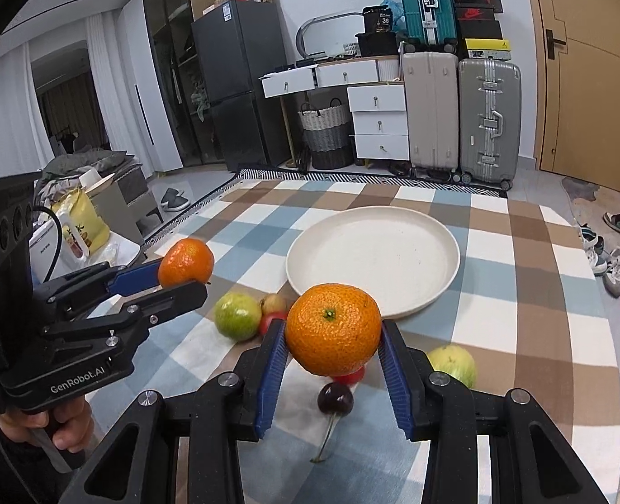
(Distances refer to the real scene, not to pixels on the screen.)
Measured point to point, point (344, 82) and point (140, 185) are 4.8 ft apart.
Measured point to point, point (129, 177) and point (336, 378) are 6.1 ft apart.
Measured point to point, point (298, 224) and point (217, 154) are 7.8 ft apart.
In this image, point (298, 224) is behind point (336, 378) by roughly 0.8 ft.
